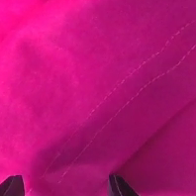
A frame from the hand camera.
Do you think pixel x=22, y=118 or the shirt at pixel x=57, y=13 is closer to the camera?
shirt at pixel x=57, y=13
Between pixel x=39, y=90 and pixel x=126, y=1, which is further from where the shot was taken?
pixel x=39, y=90
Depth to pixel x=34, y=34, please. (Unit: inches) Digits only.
5.2
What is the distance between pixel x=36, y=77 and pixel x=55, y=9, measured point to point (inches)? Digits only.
1.0
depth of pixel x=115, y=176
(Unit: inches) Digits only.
5.5
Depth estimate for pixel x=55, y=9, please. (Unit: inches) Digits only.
4.9
